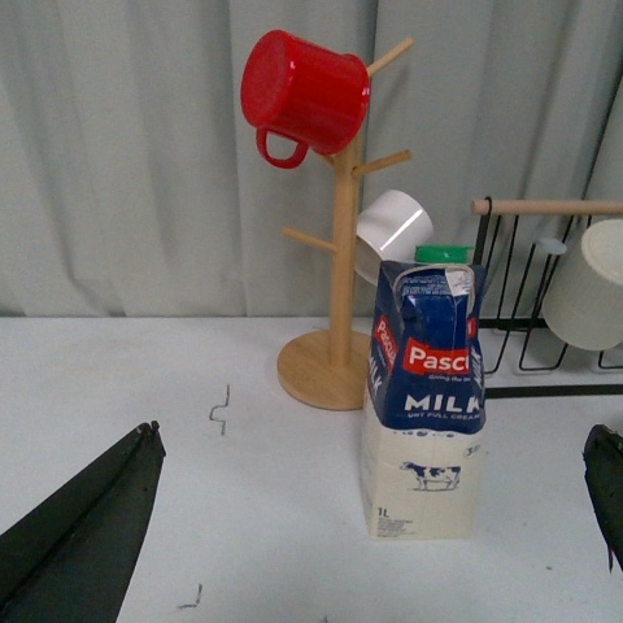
how much do we shift the wrist sideways to center the fingers on the wooden mug tree
left 1 mm
How far the fingers are from the white mug at pixel 396,223?
380 mm
The cup at pixel 306,91, left of the hand or right of it?
left
